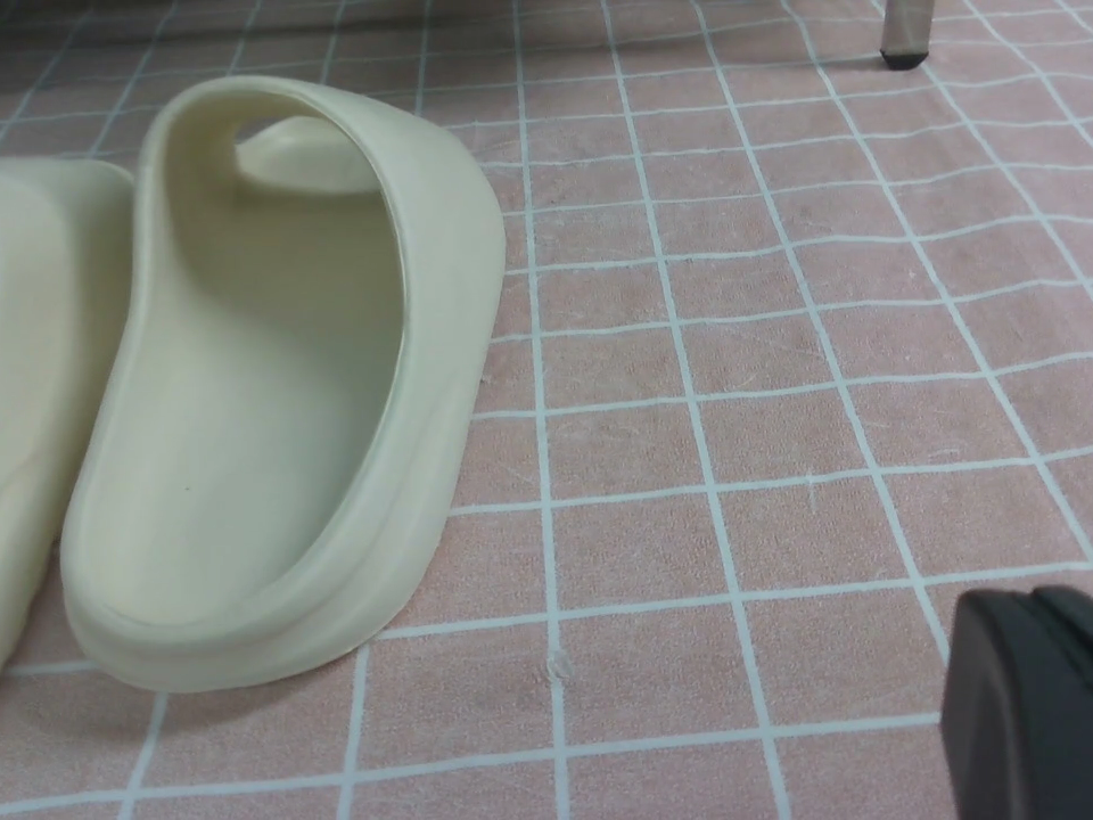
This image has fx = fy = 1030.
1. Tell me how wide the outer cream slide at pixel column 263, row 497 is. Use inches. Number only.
3.9
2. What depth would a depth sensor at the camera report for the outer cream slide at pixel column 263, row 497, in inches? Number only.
11.2
